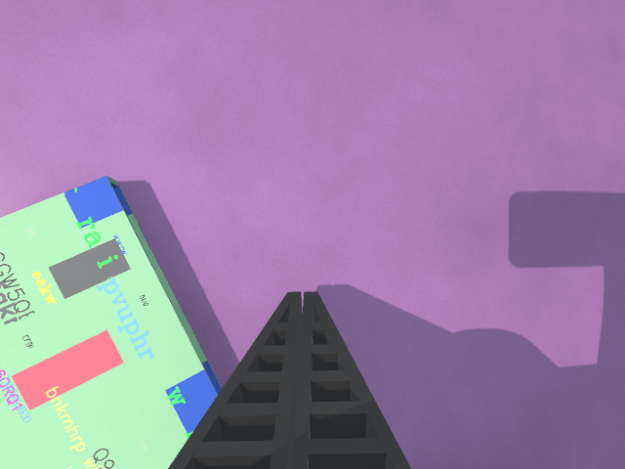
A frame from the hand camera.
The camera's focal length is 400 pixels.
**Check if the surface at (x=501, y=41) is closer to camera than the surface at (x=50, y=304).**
No

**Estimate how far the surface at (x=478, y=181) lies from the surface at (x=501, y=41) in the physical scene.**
Roughly 6.0 cm.

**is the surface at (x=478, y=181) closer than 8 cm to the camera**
No

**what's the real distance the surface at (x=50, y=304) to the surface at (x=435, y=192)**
Best guess: 13.2 cm.

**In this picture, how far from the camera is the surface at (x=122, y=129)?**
The surface at (x=122, y=129) sits about 13.4 cm away.

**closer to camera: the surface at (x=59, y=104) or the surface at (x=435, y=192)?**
The surface at (x=59, y=104) is the nearer one.

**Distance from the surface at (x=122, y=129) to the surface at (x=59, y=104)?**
It comes to 2.0 cm.

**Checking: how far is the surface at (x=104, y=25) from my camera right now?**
It's about 13.4 cm away.

